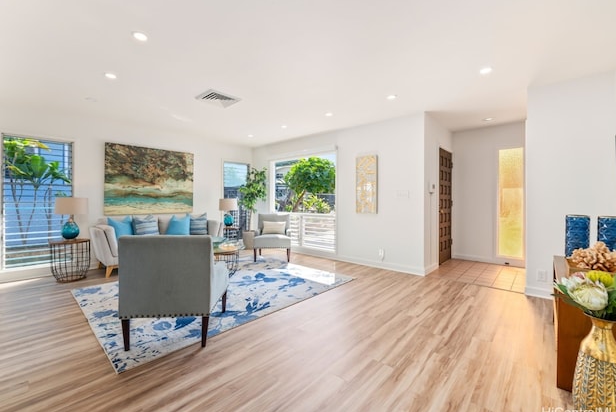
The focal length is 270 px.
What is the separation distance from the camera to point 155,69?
2.73 m

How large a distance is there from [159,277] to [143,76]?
2.22 m

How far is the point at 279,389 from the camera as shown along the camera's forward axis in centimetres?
170

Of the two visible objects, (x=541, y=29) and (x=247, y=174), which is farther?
(x=247, y=174)

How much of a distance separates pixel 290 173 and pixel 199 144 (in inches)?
82.6

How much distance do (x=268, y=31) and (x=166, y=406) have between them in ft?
8.63

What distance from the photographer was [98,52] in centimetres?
241

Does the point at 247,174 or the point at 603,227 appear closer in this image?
the point at 603,227

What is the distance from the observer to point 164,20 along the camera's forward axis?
78.4 inches

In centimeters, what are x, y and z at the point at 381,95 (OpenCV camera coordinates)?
(94, -142, 347)

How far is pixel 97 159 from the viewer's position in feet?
14.8

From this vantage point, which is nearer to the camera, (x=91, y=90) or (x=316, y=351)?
(x=316, y=351)

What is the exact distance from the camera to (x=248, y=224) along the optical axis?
22.4ft

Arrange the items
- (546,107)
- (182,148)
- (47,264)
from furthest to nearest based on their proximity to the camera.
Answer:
(182,148), (47,264), (546,107)

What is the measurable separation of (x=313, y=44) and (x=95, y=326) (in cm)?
319

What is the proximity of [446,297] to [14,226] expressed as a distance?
6044 mm

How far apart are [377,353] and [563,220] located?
2.77m

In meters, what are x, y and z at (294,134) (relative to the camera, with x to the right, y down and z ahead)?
(-0.29, -1.48, 5.56)

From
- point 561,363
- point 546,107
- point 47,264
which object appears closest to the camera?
point 561,363

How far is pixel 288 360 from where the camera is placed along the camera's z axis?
200cm

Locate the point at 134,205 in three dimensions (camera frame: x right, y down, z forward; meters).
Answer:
(-3.18, -0.01, 4.89)

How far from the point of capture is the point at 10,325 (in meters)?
2.48

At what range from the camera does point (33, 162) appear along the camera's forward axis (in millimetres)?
3904
